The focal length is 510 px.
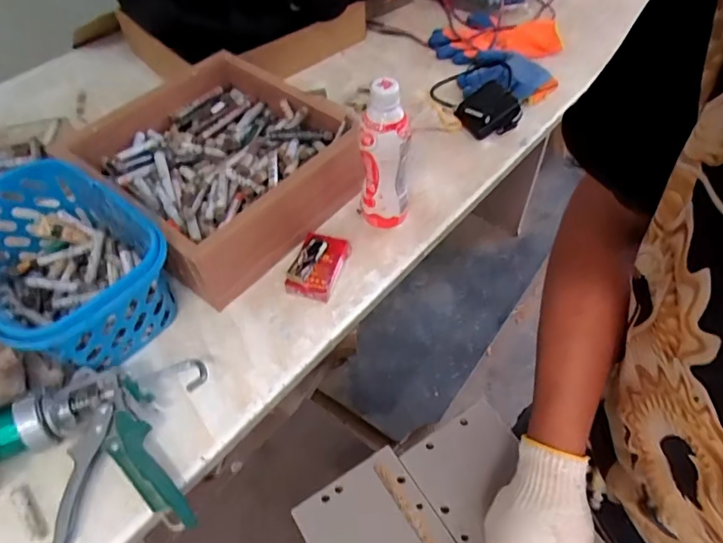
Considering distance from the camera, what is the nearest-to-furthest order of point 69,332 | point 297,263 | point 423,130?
1. point 69,332
2. point 297,263
3. point 423,130

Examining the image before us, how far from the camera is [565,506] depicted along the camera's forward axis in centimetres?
39.2

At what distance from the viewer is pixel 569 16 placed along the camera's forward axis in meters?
1.007

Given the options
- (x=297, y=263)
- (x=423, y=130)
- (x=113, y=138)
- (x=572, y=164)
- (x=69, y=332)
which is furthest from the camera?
(x=572, y=164)

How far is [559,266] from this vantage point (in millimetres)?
441

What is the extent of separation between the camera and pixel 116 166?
26.37 inches

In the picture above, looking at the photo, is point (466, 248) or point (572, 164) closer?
point (466, 248)

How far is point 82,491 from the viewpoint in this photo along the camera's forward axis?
50.2 cm

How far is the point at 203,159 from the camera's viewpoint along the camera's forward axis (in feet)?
2.413

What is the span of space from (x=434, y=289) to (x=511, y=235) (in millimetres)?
352

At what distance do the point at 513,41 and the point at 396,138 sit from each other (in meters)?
0.534

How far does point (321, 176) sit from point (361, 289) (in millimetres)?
149

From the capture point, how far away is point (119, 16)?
887 millimetres

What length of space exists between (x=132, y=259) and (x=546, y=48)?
2.712ft

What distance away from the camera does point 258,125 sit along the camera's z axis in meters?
0.721

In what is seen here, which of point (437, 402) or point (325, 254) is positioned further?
point (437, 402)

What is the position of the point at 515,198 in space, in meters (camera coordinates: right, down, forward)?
(0.492, -0.230, 1.602)

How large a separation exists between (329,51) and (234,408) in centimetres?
69.0

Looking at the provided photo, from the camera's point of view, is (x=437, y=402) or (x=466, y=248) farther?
(x=466, y=248)

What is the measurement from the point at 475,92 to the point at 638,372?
23.44 inches

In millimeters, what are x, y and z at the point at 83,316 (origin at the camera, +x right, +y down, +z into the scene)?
(-261, 43, 498)

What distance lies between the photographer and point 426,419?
4.337 ft

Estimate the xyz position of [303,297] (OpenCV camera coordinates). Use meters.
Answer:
(-0.070, 0.033, 0.636)
